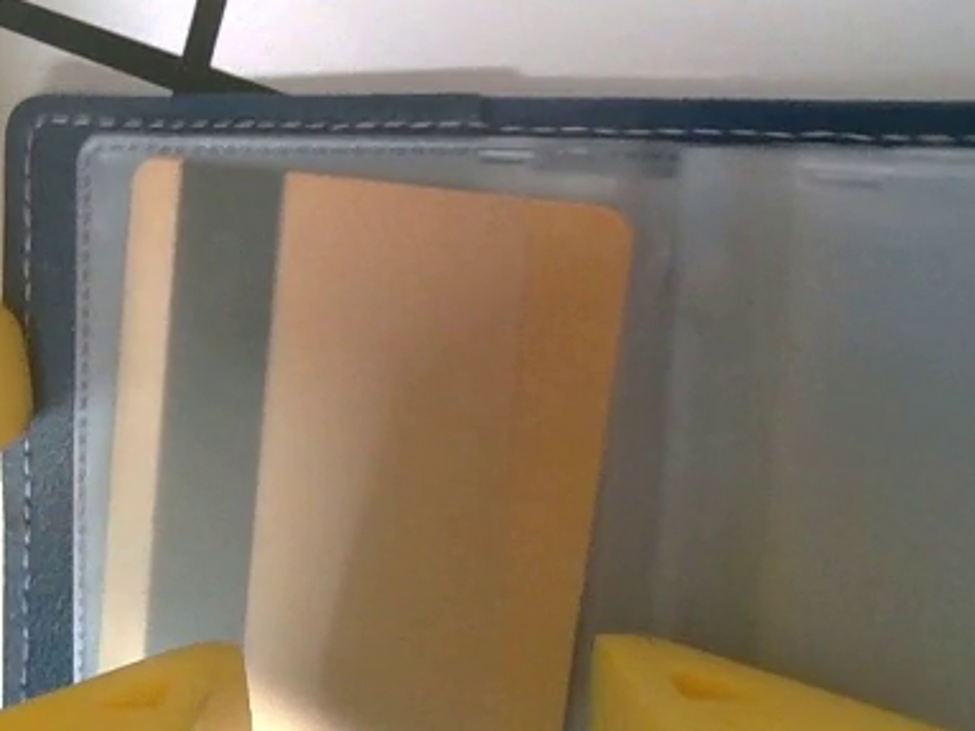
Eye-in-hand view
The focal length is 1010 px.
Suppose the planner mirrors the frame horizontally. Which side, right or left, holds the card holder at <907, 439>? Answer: left
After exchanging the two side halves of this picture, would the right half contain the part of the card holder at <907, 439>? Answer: no
